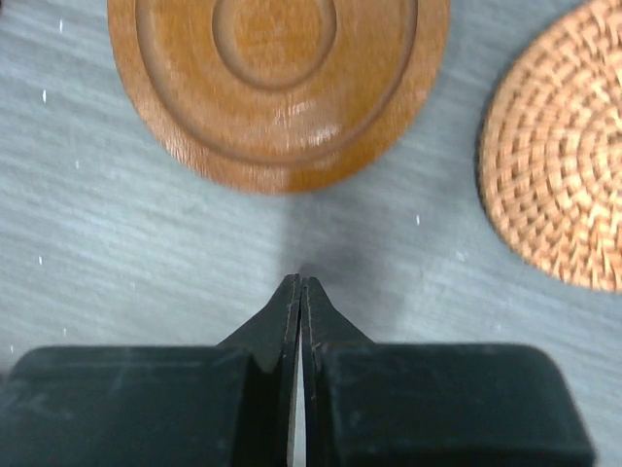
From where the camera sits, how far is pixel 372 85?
0.123m

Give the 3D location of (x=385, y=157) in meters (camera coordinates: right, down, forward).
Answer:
(0.029, -0.029, 0.137)

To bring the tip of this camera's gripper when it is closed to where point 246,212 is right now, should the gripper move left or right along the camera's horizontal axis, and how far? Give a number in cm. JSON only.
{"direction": "left", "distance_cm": 2.1}

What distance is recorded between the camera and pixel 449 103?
0.130 meters

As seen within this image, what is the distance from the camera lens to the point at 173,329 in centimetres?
16.9

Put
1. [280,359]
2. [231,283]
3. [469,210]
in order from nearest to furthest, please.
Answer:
1. [280,359]
2. [469,210]
3. [231,283]

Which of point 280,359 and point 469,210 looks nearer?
point 280,359

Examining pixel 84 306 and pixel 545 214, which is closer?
pixel 545 214

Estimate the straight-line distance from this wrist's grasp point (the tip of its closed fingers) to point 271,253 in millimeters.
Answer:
17

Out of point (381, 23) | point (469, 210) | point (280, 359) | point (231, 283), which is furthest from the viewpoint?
point (231, 283)

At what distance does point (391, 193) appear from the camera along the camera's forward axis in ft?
0.461

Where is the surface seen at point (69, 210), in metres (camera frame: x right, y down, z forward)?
(-0.100, -0.012, 0.160)

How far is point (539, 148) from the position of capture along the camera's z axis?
0.125 metres

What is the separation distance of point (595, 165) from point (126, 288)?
184 millimetres

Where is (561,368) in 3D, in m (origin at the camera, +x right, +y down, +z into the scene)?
(0.101, 0.052, 0.149)

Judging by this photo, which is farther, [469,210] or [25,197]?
[25,197]

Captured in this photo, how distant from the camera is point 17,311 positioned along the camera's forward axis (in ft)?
0.585

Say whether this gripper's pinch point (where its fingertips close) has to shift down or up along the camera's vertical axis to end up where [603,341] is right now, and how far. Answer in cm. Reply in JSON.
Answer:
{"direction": "down", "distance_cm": 2.2}

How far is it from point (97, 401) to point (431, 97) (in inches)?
5.14

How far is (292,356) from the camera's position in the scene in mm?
81

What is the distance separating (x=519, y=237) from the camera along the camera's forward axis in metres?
0.133

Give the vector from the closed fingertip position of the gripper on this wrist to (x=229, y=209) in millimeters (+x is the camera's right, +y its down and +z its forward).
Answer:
(-28, -29, 1)

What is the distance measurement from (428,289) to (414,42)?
3.44 inches

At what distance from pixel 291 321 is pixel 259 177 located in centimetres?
5.8

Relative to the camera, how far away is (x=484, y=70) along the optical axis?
12.5cm

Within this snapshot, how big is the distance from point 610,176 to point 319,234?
0.099 metres

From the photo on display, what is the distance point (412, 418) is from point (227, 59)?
128mm
